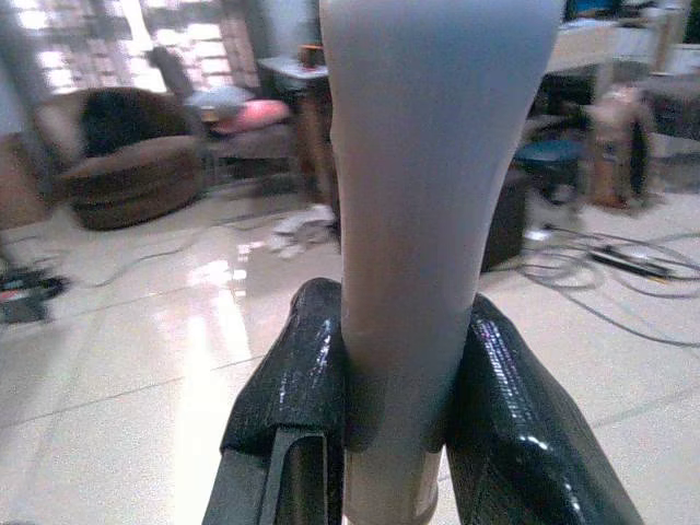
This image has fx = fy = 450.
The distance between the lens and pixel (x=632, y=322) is 1115 mm.
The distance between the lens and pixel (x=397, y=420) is 71 mm.
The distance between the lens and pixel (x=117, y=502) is 868 mm.
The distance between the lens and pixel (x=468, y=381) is 68 mm.
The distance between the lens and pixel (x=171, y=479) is 898 mm.
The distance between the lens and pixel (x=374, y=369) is 67 mm.
